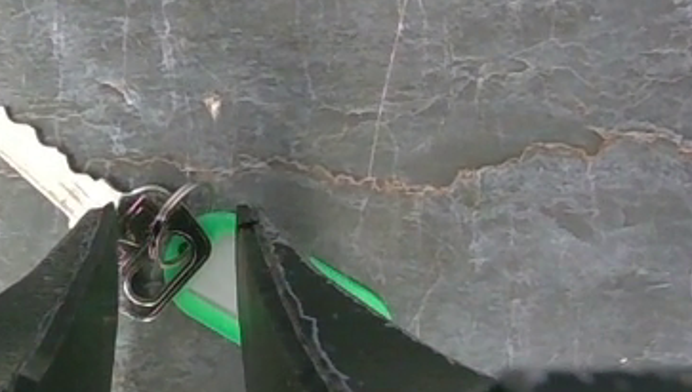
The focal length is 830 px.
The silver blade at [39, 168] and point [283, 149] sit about 1.9 inches from each other.
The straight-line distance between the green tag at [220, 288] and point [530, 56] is 3.0 inches.
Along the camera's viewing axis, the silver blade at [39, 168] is 6.0 inches out.
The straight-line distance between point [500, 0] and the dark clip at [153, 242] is 3.3 inches.
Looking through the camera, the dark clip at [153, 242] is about 6.2 inches away.
